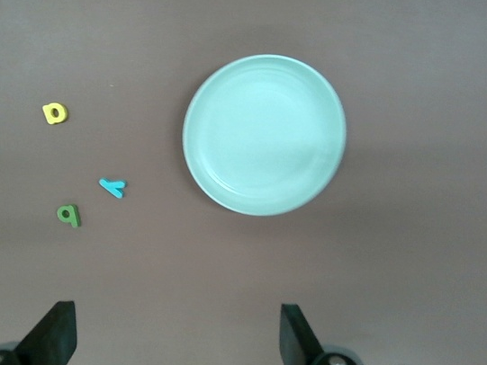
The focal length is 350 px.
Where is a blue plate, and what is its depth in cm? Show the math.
Location: (265, 125)
Edge pixels: (183, 135), (345, 135)
Apparent size = 345 - 183 = 162 px
Actual size ~ 19.9 cm
Depth = focal length * actual size / apparent size = 350 * 19.9 / 162 = 43.0 cm
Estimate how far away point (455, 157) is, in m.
0.463
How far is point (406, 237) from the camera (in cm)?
49.4
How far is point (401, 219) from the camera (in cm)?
48.6
